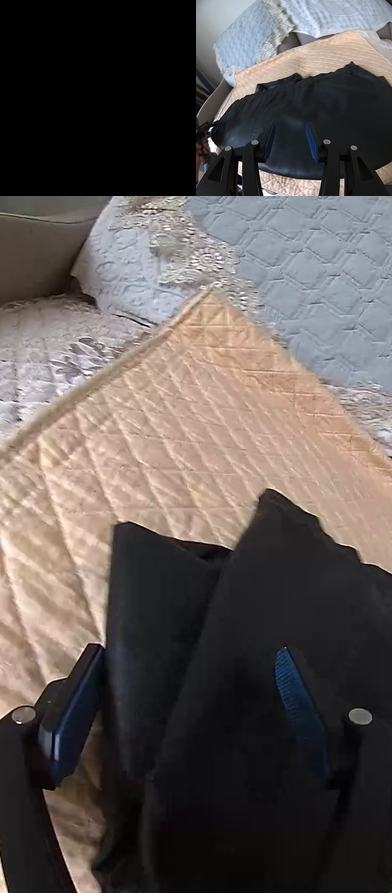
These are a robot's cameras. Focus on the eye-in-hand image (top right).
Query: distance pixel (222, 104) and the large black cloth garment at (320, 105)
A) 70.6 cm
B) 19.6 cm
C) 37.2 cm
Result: A) 70.6 cm
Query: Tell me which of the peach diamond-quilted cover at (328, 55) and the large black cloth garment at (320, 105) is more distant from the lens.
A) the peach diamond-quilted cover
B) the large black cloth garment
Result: A) the peach diamond-quilted cover
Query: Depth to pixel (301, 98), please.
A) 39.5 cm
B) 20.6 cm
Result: B) 20.6 cm
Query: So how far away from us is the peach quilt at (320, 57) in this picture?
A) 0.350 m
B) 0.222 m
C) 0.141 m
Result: A) 0.350 m
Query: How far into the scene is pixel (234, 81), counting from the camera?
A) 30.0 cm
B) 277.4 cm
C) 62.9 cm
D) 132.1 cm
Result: C) 62.9 cm
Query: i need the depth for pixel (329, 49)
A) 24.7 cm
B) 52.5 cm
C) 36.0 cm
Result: C) 36.0 cm
